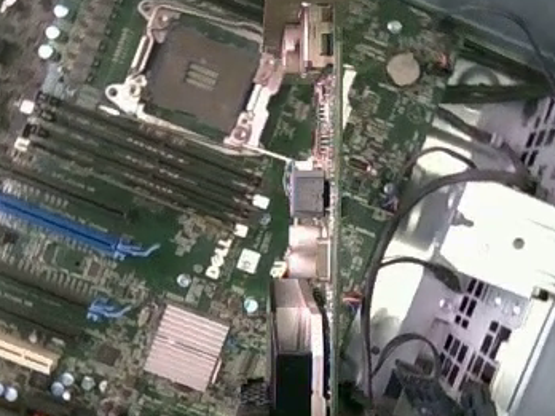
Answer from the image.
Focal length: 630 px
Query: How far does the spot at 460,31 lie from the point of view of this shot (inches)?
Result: ~15.4 in
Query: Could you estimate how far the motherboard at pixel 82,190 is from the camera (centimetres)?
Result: ~38.6 cm
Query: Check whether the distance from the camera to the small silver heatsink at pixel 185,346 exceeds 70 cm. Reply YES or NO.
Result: NO
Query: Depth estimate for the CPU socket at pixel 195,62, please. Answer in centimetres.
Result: ~38.5 cm
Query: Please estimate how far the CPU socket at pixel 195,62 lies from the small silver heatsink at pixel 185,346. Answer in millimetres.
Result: ~174 mm
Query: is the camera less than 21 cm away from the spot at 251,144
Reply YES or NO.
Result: NO
